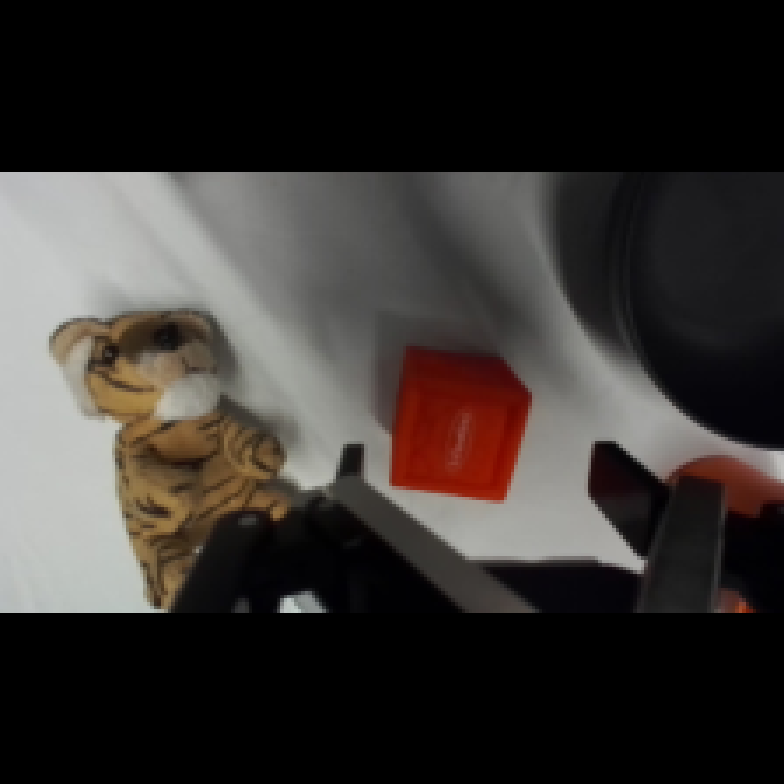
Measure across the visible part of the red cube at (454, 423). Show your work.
Real size ~ 5.8 cm
Endpoints: (397, 415), (522, 434)
Size in the image = sqrt((522 - 397)**2 + (434 - 415)**2) = 126 px
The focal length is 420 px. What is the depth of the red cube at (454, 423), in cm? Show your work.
Distance from the camera = focal length * real size / size in the image = 420 * 5.8 / 126 = 19.3 cm
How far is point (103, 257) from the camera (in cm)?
21.6
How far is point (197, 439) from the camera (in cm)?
21.5
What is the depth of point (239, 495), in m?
0.235
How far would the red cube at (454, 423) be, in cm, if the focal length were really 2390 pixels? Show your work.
Distance from the camera = focal length * real size / size in the image = 2390 * 5.8 / 126 = 110.0 cm
